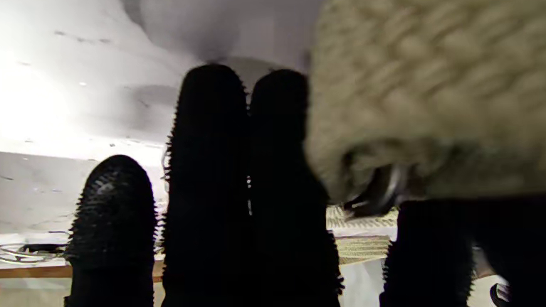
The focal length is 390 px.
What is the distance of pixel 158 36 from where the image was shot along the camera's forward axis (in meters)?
0.088

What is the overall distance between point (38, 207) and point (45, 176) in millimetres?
55

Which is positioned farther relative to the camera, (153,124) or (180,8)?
(153,124)

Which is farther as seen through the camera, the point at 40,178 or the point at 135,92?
the point at 40,178

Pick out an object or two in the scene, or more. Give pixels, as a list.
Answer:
- small tan coil (445,62)

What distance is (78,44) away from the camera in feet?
0.286

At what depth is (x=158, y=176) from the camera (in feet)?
0.586

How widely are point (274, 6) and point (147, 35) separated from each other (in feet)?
0.093

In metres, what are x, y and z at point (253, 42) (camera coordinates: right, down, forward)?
(-0.004, -0.026, 0.094)

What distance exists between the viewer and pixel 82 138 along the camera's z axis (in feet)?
0.439

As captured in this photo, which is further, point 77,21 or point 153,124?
point 153,124

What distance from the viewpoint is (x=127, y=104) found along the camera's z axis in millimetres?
115

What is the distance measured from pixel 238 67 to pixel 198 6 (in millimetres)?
25

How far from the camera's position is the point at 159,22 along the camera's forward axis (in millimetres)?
84

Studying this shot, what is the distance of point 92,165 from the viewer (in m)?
0.157

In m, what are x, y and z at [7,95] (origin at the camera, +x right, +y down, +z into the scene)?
(-0.068, -0.015, 0.103)

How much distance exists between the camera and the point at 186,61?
0.098m

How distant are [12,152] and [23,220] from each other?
0.368 ft
